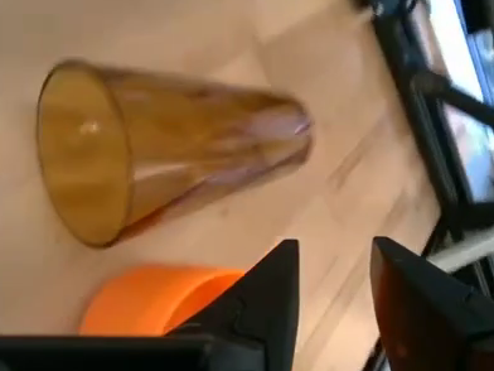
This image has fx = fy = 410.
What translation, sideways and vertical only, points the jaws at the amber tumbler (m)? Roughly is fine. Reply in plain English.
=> Adjust 0.07m to the left and 0.01m up.
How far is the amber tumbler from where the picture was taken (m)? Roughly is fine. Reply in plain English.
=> It's 0.18m away.
